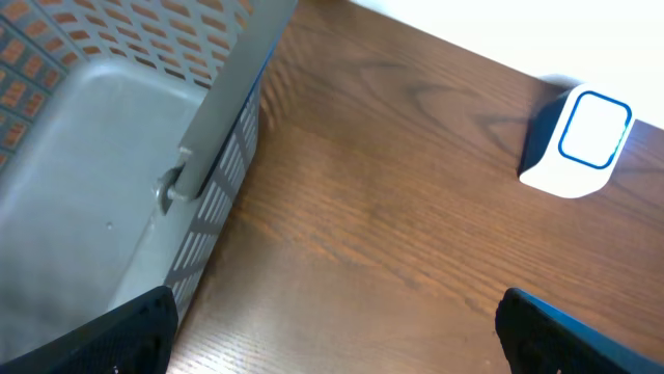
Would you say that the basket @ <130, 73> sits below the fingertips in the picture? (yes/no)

no

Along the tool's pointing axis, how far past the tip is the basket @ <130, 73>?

14.0 in

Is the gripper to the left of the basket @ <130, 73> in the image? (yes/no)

no

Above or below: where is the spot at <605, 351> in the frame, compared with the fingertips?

below

